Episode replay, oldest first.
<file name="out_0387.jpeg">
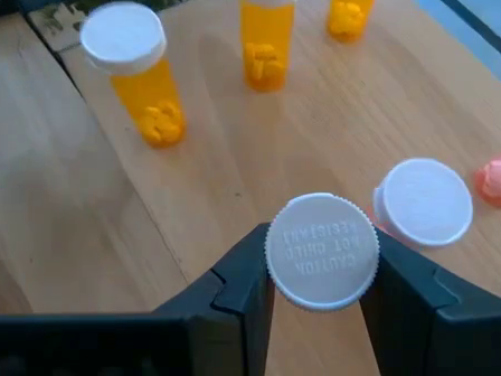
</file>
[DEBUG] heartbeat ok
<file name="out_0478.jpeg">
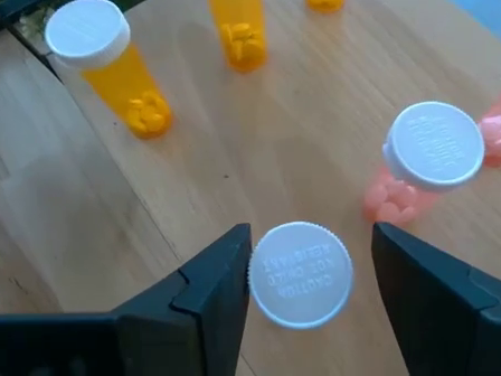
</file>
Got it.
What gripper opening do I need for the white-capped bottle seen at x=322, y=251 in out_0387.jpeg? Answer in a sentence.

The white-capped bottle seen at x=322, y=251 in out_0387.jpeg has a width of 26mm.

